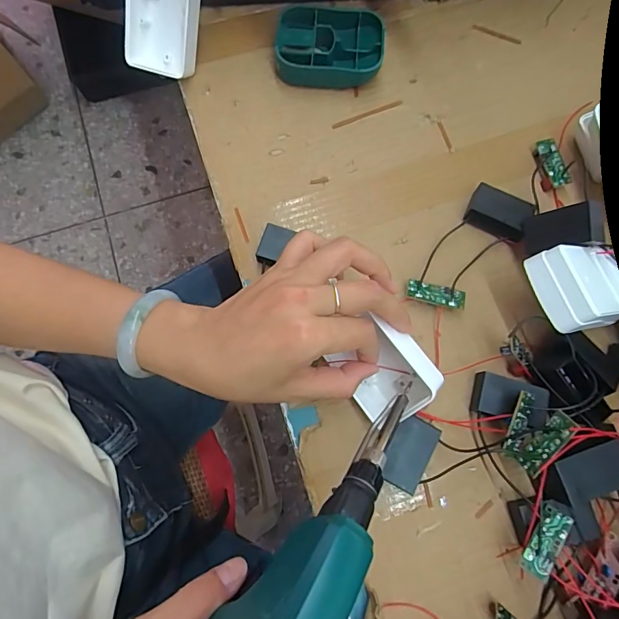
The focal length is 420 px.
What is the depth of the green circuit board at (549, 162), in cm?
35.4
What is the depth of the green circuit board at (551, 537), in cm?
26.2
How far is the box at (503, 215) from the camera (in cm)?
33.8
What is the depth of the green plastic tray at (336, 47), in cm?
37.3
